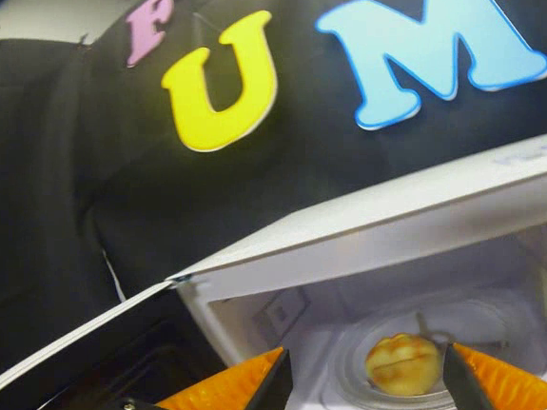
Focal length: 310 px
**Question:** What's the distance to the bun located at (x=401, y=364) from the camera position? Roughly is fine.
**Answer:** 22 centimeters

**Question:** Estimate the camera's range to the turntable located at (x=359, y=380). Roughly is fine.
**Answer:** 25 centimeters

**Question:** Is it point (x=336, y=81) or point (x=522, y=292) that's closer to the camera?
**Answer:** point (x=522, y=292)

